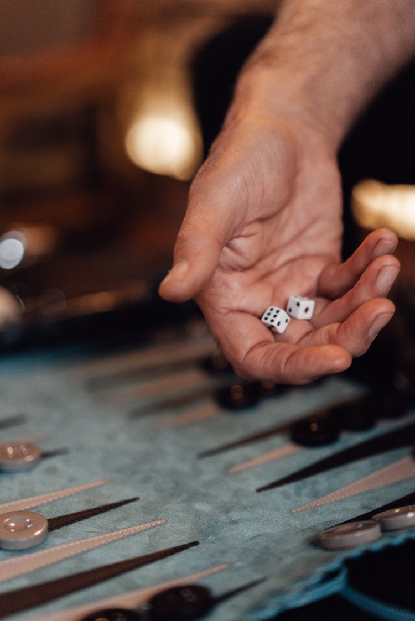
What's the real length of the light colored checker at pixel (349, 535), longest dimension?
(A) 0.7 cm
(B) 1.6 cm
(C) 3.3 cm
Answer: (C) 3.3 cm
